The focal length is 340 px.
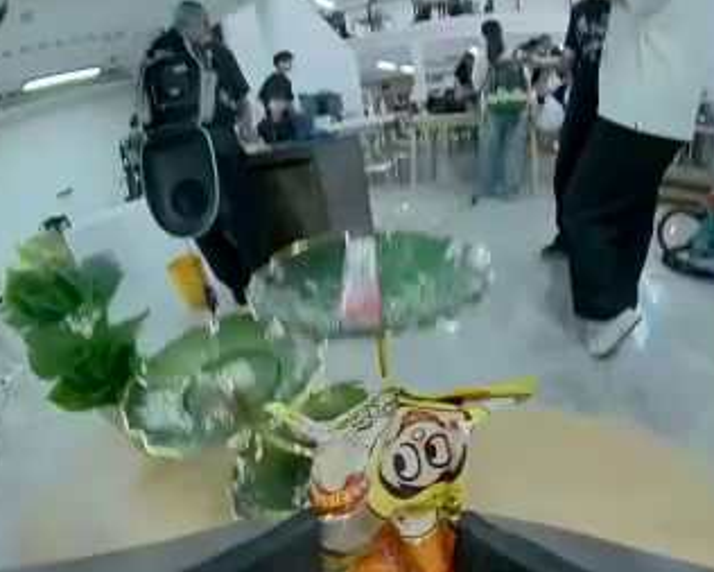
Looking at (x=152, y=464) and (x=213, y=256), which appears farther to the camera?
(x=213, y=256)

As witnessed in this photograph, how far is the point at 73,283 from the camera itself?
0.41 metres

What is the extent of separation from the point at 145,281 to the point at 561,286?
2982 mm

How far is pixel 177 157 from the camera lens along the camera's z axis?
126.1 cm

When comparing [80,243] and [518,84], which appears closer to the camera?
[518,84]

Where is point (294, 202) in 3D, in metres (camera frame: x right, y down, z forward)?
(-0.285, -0.386, 1.575)

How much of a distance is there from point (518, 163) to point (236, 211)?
7.972 feet

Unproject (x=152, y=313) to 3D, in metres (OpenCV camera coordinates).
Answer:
(-1.326, 0.142, 2.063)

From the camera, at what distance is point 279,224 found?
1666 millimetres

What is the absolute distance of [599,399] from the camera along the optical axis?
892 mm

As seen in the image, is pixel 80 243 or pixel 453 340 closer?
pixel 453 340

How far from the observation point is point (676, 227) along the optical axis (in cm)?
191.6

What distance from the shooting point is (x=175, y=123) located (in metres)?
1.26

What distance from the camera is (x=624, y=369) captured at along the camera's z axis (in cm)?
97.4

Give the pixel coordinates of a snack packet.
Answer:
(394,521)

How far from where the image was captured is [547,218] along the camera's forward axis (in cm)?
238.5

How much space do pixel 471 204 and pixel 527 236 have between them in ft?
2.89

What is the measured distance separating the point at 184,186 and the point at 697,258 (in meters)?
2.63
